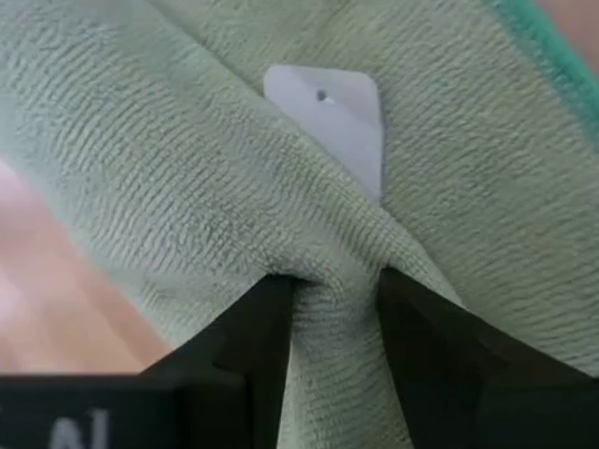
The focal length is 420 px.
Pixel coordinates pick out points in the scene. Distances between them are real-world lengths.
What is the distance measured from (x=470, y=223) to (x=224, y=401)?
81 millimetres

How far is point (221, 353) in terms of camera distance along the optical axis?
63 millimetres

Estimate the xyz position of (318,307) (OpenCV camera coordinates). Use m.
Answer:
(0.005, 0.021, 0.108)

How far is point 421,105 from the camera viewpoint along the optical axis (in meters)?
0.10

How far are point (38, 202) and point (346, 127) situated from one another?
0.16 meters

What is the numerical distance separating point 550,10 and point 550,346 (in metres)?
0.08

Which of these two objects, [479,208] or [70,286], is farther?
[70,286]

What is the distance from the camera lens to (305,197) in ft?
0.36

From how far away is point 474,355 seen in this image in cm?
6.2

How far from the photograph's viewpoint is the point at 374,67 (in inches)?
4.23

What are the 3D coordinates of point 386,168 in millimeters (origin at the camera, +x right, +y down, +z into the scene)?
(23, -15, 111)

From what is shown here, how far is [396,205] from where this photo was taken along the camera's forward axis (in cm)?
11.1

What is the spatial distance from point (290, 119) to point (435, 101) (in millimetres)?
39

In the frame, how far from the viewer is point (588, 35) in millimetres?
86

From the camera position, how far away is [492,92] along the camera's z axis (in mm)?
97

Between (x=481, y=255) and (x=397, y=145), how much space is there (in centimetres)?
3.5

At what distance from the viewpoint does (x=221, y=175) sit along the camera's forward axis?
0.11m

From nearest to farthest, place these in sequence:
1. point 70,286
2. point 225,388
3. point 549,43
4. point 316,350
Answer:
1. point 225,388
2. point 549,43
3. point 316,350
4. point 70,286

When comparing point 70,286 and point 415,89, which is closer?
point 415,89

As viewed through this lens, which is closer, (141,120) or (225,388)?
(225,388)

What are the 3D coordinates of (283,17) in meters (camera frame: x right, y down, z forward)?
(-0.004, -0.057, 0.115)

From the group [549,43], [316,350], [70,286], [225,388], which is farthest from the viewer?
[70,286]

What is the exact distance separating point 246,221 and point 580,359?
88mm
